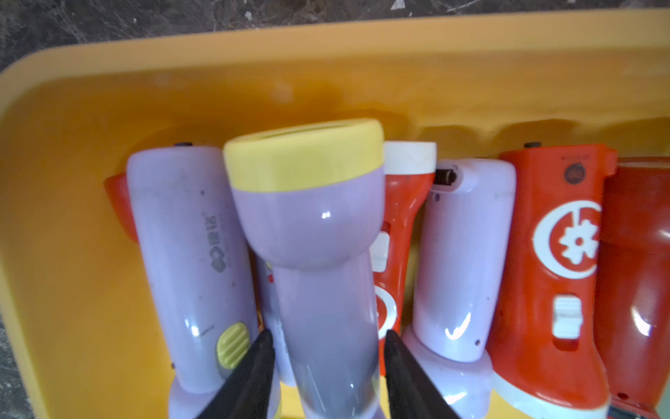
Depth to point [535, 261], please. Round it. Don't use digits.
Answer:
Ten centimetres.
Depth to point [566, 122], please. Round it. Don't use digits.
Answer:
Eleven centimetres.
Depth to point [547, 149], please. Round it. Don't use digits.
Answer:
Ten centimetres.
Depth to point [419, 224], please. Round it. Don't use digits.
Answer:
Twelve centimetres.
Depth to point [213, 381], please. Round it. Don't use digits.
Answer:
Nine centimetres.
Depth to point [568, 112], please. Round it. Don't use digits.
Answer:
Eleven centimetres.
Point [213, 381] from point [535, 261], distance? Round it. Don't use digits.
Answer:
Fourteen centimetres.
